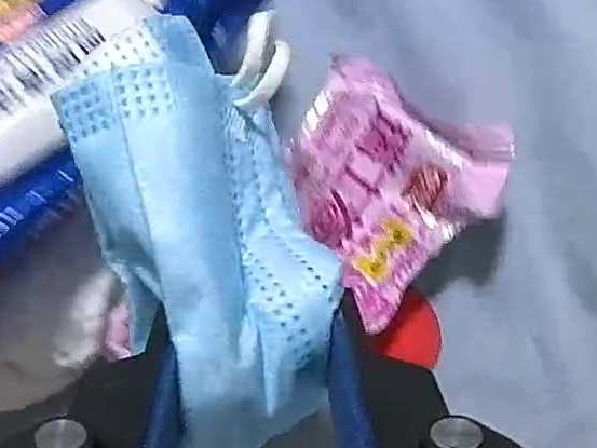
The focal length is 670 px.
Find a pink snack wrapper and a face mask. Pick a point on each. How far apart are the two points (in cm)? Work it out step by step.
Pink snack wrapper: at (383, 179), depth: about 16.9 cm
Face mask: at (179, 160), depth: about 11.1 cm
Offset across the image: about 4.6 cm
Depth offset = 16.9 - 11.1 = 5.8 cm
Distance = sqrt(offset across the image^2 + depth offset^2) = sqrt(4.6^2 + 5.8^2) = 7.4 cm
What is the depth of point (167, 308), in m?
0.105
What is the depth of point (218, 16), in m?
0.174
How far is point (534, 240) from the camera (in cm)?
17.4
